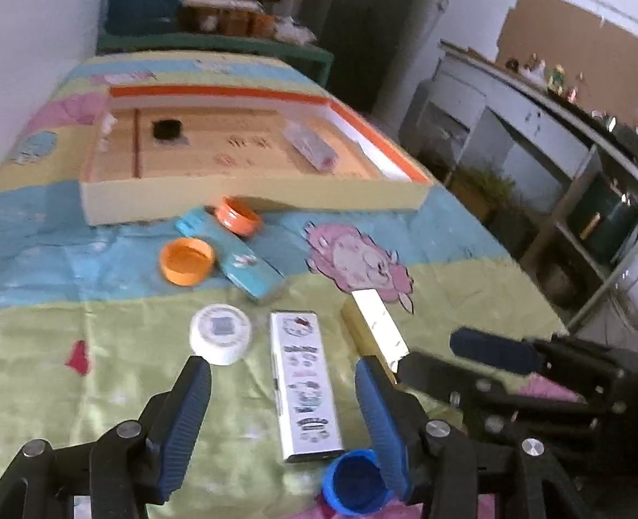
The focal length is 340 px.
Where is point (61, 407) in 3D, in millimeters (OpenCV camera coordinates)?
(-112, 65, 106)

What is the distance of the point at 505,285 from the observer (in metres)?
0.288

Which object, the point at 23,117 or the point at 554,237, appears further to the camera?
the point at 554,237

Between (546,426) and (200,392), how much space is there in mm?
120

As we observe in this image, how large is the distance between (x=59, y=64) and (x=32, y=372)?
1.813ft

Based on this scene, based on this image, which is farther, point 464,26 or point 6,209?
point 464,26

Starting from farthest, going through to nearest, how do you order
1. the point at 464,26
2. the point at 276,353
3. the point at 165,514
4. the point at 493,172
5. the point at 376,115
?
the point at 376,115, the point at 464,26, the point at 493,172, the point at 276,353, the point at 165,514

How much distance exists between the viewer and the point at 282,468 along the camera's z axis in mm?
125

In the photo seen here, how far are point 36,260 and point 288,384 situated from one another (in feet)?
0.551

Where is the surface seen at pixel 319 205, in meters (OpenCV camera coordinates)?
(0.001, -0.043, 0.268)

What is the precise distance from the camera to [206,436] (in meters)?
0.125

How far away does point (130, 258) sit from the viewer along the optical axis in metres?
0.179

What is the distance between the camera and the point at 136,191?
0.187 m

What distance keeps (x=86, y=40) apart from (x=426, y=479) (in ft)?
3.111

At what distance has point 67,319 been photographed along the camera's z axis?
0.137m

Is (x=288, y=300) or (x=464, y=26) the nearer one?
(x=288, y=300)

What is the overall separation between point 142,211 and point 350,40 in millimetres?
2229

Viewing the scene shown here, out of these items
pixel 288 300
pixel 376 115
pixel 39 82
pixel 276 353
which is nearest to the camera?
pixel 276 353

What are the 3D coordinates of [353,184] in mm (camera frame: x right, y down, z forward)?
(28, -60, 268)

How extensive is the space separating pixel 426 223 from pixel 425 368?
203 mm

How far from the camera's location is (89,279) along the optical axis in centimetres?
15.9

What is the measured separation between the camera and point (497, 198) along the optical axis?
1.289 metres

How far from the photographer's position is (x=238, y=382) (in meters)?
0.150
